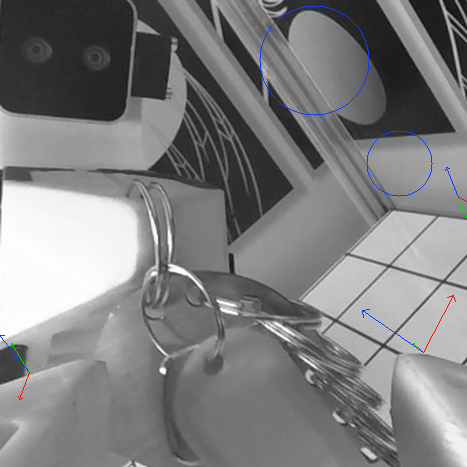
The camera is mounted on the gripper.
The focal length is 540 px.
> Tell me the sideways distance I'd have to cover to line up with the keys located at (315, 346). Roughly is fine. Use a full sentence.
I need to move sideways to line up with the keys located at (315, 346), and the move is 1 centimetre right.
